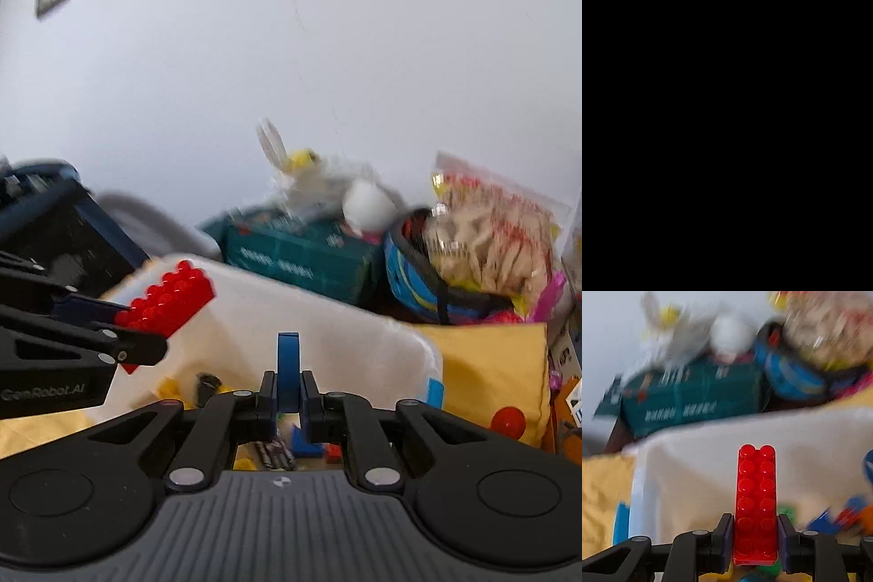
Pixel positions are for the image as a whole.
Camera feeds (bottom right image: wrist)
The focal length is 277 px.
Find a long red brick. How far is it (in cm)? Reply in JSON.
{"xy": [756, 501], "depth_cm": 14.4}
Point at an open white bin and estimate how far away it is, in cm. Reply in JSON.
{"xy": [695, 461], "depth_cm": 26.8}
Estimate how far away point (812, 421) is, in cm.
26.7
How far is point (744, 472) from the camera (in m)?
0.153
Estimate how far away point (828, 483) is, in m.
0.333
